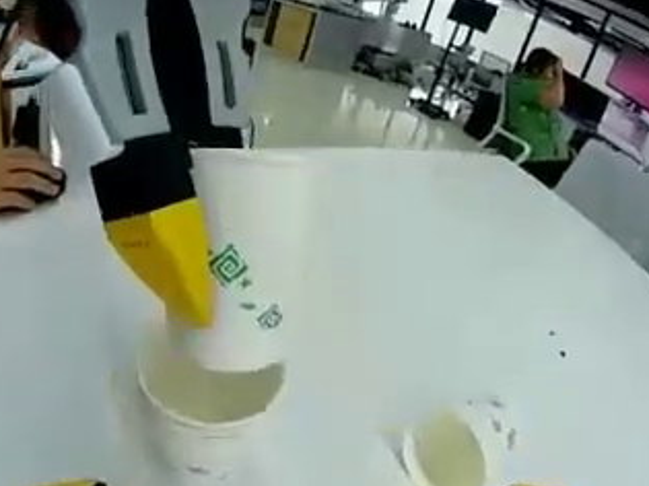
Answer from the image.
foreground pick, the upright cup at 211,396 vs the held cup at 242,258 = The held cup.
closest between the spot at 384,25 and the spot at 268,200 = The spot at 268,200.
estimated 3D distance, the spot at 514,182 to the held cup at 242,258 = 93.9 cm.
